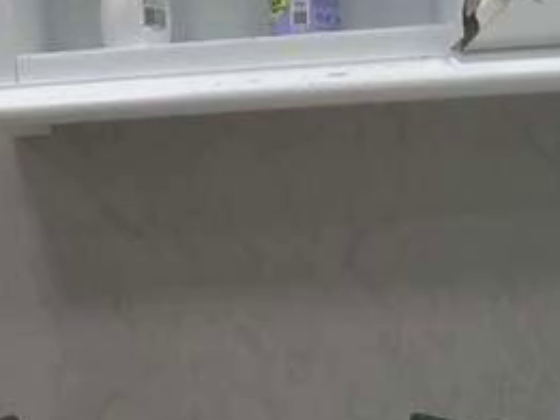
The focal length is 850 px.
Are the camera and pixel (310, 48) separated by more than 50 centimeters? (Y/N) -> N
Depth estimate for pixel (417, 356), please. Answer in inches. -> about 18.1 inches
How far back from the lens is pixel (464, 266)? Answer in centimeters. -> about 45.6 centimeters
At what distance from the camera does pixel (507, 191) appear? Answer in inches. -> about 17.9 inches
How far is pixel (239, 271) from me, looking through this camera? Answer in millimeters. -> about 456 millimeters
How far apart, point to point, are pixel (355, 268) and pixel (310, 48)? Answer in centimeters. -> about 13.3 centimeters
